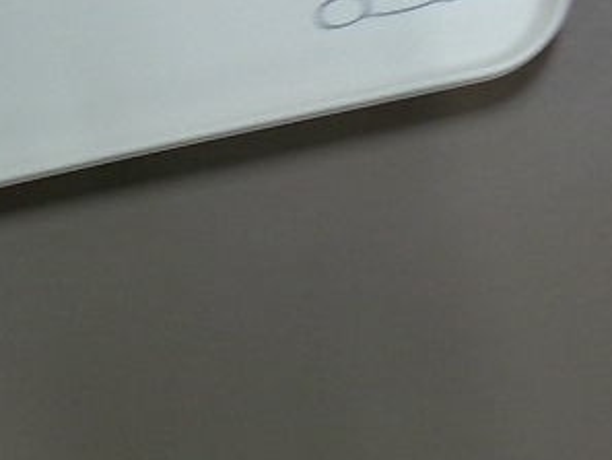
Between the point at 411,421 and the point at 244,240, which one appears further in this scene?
the point at 244,240

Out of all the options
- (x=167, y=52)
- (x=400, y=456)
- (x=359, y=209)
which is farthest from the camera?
(x=167, y=52)

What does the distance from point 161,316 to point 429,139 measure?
0.12 metres

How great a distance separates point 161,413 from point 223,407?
22mm

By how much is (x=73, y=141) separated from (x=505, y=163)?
6.31 inches

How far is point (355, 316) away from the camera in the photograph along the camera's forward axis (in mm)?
331

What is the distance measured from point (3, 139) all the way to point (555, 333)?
0.709 ft

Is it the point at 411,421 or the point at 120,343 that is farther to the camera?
the point at 120,343

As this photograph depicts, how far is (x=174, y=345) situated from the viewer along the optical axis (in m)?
0.34

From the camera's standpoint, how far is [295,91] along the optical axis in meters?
0.35

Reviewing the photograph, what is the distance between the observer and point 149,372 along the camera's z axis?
0.34m

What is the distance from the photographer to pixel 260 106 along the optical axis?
13.85 inches

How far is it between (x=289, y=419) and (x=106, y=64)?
0.500 ft

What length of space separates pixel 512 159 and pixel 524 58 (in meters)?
0.04

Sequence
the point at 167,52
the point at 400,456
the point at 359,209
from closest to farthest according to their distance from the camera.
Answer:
the point at 400,456 → the point at 359,209 → the point at 167,52

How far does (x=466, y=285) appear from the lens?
32.8 centimetres

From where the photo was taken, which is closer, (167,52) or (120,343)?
(120,343)

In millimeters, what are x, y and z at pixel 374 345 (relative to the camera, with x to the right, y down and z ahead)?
(23, 40, 328)

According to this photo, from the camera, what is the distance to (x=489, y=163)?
13.29 inches

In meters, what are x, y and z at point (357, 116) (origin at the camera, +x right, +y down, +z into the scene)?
(0.019, -0.041, 0.350)

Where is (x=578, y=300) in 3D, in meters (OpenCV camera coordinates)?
(0.091, 0.024, 0.322)

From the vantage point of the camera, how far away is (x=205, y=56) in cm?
36.1

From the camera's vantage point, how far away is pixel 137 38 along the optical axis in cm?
36.7
